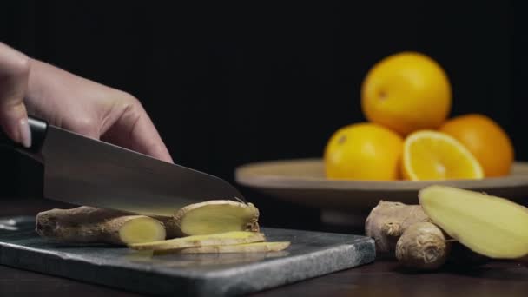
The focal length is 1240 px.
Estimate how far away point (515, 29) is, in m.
1.360
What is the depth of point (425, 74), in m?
1.054
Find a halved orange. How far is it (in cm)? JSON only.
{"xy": [438, 158], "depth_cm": 101.7}
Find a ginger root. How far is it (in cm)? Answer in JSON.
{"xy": [142, 224], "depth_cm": 81.9}
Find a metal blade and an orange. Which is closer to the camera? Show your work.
Metal blade: at (121, 177), depth: about 85.3 cm
Orange: at (406, 93), depth: about 104.7 cm
Comparison: 85.3 < 104.7
Answer: metal blade
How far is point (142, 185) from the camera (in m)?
0.855
